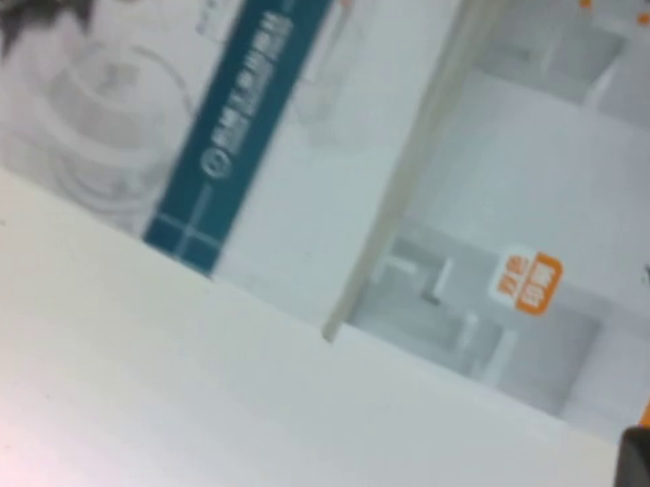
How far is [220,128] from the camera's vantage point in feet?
0.68

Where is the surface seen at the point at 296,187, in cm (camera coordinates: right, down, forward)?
(-0.7, -1.4, 20.2)

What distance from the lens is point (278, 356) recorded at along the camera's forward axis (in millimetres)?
229

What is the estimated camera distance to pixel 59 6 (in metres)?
0.22

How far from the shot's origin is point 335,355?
22.4 centimetres

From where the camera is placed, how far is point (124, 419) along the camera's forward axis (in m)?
0.24

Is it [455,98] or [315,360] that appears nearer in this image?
[455,98]

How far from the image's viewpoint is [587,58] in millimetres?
182

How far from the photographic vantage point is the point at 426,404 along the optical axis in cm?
21.7

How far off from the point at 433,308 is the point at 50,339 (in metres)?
0.12

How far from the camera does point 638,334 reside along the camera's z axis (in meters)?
0.18

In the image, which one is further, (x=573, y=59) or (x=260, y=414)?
(x=260, y=414)

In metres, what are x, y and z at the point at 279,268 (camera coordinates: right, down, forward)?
(-0.011, 0.006, 0.204)

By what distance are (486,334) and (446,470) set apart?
0.158ft

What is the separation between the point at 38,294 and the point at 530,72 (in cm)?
16.0

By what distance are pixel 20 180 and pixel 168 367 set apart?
7.4 centimetres

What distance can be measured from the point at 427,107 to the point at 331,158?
0.03 meters

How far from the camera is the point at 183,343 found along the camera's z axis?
0.24 m

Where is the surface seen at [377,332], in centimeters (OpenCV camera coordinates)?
(1.3, 2.2, 19.8)

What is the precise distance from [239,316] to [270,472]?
45mm

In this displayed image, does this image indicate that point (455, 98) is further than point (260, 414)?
No
